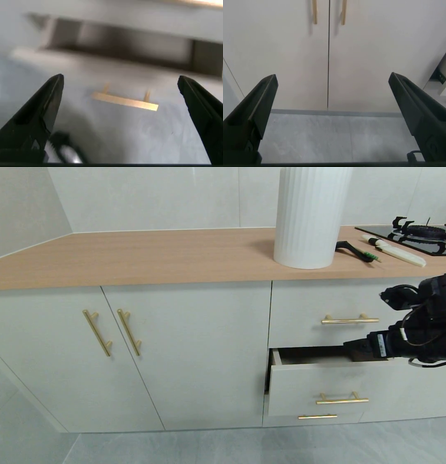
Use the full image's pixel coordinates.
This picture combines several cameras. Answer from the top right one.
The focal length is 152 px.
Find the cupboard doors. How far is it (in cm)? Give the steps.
Location: (374, 55)
Opposite edges: (329, 56), (443, 56)
Span in pixels = 443 − 329 = 114 px
Real span ≈ 40.4 cm
Distance = focal length × real span / span in pixels = 152 × 40.4 / 114 = 53.9 cm
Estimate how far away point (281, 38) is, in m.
0.510
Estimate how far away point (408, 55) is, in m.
0.535
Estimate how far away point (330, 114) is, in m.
0.868
